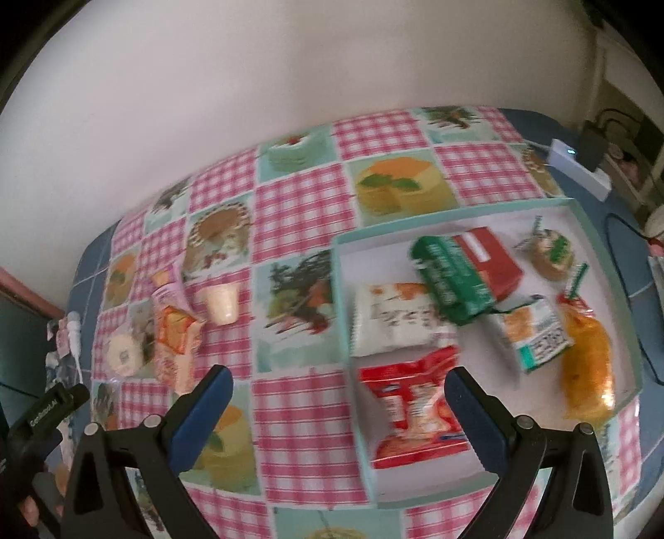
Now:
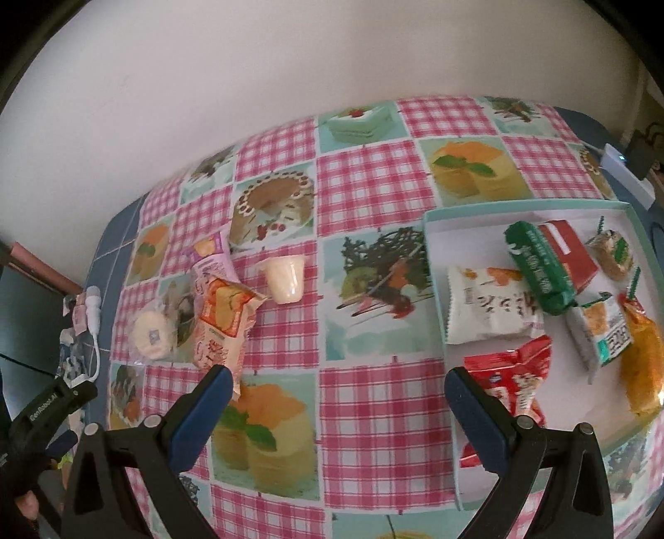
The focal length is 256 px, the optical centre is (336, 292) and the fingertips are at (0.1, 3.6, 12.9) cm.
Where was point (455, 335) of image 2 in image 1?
[361, 348]
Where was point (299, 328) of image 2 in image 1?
[236, 345]
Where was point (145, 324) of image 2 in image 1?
[117, 346]
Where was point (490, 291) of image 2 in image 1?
[396, 306]
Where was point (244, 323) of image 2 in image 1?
[190, 343]
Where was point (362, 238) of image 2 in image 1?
[287, 263]
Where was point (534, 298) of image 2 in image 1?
[441, 309]
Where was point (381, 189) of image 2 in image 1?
[308, 215]
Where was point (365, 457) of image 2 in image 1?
[294, 456]
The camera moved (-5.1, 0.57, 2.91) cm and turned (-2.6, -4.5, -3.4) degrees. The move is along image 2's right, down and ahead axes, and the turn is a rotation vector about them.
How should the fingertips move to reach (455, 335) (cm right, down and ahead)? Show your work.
In image 1: (361, 348)
Lens distortion: too large to triangulate
Depth: about 16.2 cm
Right of the camera: about 8.2 cm
Down from the camera: about 3.0 cm
Offset = (right, down, depth) - fingertips = (8.2, 3.0, 16.2) - (0.1, 3.6, 12.9) = (8.1, -0.6, 3.3) cm
Is that point where the fingertips would close? no
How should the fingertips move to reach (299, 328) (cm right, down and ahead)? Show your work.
In image 1: (236, 345)
Lens distortion: too large to triangulate
Depth: about 21.5 cm
Right of the camera = (x - centre x) * depth / focal length = (299 - 336) * 21.5 / 256 = -3.1 cm
Down from the camera = (y - centre y) * depth / focal length = (328 - 292) * 21.5 / 256 = 3.0 cm
Offset = (right, down, depth) - fingertips = (-3.1, 3.0, 21.5) - (0.1, 3.6, 12.9) = (-3.2, -0.6, 8.6) cm
Is that point where the fingertips would close? no
